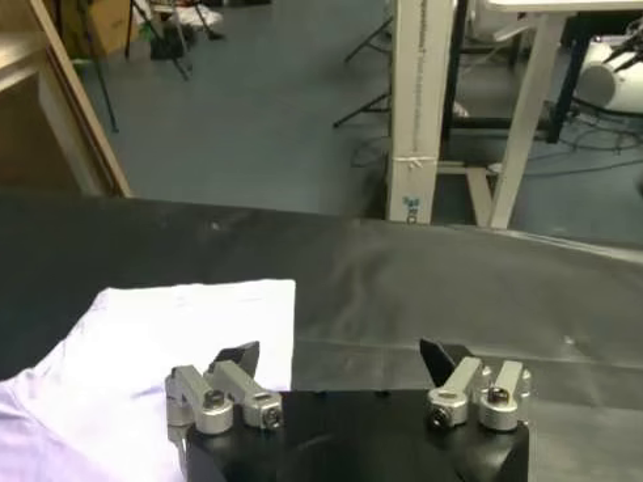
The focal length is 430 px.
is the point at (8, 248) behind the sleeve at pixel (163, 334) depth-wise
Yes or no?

yes

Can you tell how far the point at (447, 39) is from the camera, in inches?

approximately 36.5 in

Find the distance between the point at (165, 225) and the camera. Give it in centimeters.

approximately 39.2 cm

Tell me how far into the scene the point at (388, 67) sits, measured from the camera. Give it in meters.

approximately 2.949 m

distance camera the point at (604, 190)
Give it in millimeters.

approximately 1740 mm

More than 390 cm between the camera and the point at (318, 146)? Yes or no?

no

